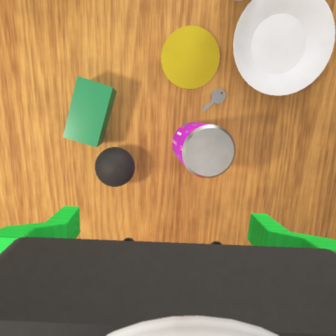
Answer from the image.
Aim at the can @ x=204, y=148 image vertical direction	up
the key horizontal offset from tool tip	4 inches right
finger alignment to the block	4 inches left, then 2 inches up
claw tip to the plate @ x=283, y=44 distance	16 inches
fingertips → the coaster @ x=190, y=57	13 inches
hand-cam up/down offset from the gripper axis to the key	3 inches up
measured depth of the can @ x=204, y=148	13 inches
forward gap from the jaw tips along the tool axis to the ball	9 inches
